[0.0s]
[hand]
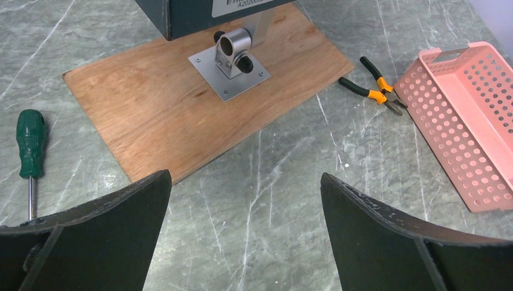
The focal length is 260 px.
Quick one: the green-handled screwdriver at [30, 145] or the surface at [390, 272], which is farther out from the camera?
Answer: The green-handled screwdriver at [30, 145]
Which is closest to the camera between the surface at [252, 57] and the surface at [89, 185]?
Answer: The surface at [89, 185]
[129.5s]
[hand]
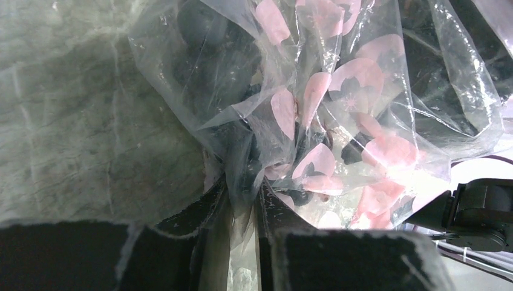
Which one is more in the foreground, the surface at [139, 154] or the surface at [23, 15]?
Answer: The surface at [23, 15]
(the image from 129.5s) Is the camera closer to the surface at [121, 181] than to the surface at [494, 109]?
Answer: Yep
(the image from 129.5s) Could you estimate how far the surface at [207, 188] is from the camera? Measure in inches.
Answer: About 5.9 inches
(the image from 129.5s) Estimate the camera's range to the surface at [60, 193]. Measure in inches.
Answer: About 3.9 inches
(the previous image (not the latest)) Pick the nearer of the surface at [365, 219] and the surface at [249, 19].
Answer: The surface at [365, 219]
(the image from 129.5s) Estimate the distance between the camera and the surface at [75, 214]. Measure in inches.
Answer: About 4.1 inches
